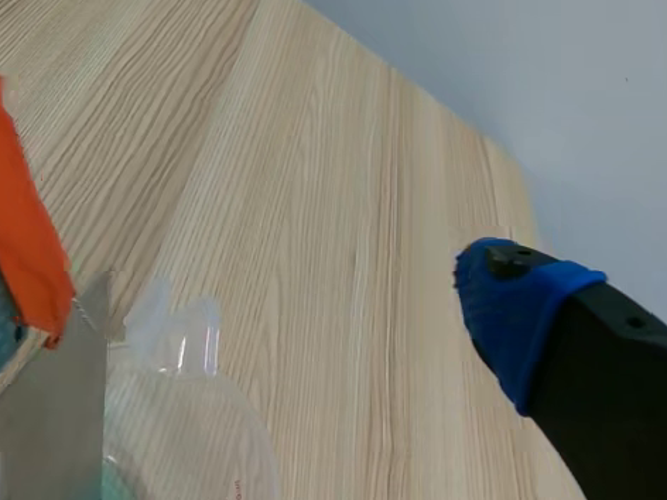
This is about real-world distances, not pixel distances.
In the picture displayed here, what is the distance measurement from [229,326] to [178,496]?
9.9cm

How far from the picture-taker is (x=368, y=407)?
1.155 ft

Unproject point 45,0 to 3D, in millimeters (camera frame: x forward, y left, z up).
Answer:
(364, 198, 172)

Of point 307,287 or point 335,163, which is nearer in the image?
point 307,287

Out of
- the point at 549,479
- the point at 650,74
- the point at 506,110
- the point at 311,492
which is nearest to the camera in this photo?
the point at 311,492

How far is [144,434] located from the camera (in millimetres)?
255

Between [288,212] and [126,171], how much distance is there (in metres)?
0.121

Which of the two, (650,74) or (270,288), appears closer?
(270,288)

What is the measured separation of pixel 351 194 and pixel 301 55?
165 mm

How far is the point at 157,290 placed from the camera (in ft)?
0.992

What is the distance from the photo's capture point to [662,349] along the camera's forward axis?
0.071m

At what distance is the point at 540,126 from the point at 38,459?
677 mm

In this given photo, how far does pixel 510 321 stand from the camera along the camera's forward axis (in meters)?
0.100

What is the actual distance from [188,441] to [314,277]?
0.496 feet

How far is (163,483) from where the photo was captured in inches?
9.75

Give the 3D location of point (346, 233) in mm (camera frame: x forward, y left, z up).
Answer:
(433, -10, 13)

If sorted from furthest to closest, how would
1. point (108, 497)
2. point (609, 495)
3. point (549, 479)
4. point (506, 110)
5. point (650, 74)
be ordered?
point (506, 110)
point (650, 74)
point (549, 479)
point (108, 497)
point (609, 495)

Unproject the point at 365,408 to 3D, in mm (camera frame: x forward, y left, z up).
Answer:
(350, -20, -100)

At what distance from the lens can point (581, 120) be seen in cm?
66.3

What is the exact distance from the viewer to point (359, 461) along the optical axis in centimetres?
32.6

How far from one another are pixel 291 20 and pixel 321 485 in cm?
44.7

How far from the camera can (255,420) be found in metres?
0.299

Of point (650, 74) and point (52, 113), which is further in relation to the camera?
point (650, 74)
